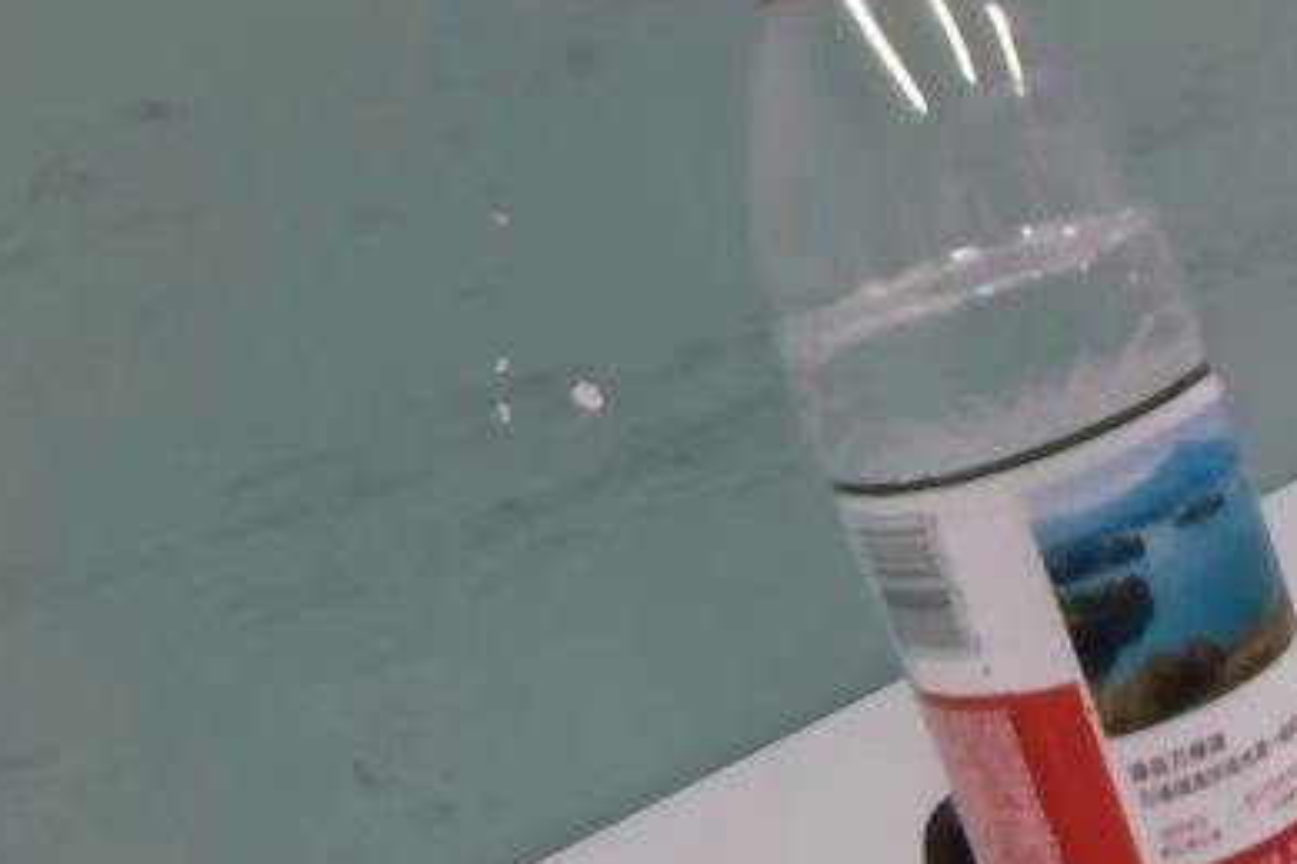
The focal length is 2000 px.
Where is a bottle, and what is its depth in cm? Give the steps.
Position in the image: (985, 318)
Edge pixels: (853, 541), (1220, 399)
Apparent span = √((1220 − 853)² + (541 − 399)²) = 394 px
Real span ≈ 6.0 cm
Depth = focal length × real span / apparent span = 2000 × 6.0 / 394 = 30.5 cm
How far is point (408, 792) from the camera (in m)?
0.59
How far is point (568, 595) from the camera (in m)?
0.60
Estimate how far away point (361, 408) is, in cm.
57.8
